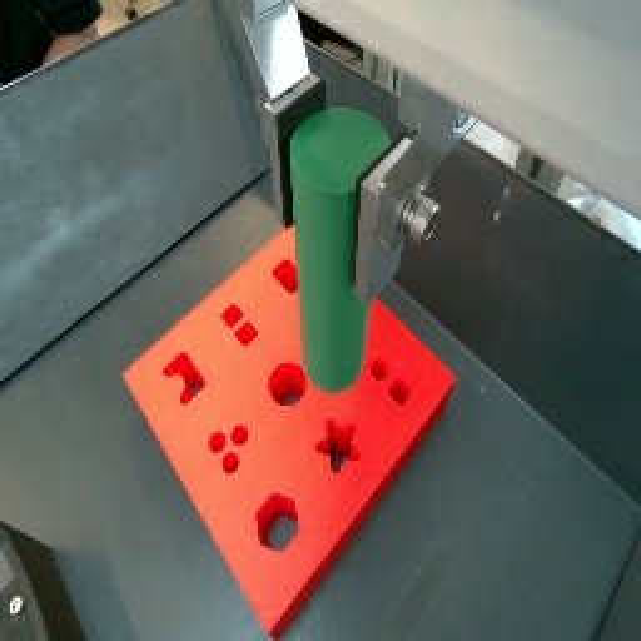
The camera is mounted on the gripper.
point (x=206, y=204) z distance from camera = 54.2 cm.
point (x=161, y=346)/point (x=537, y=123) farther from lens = Point (x=161, y=346).
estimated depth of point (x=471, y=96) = 7.3 cm.
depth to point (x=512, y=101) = 6.8 cm.
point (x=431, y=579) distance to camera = 33.3 cm.
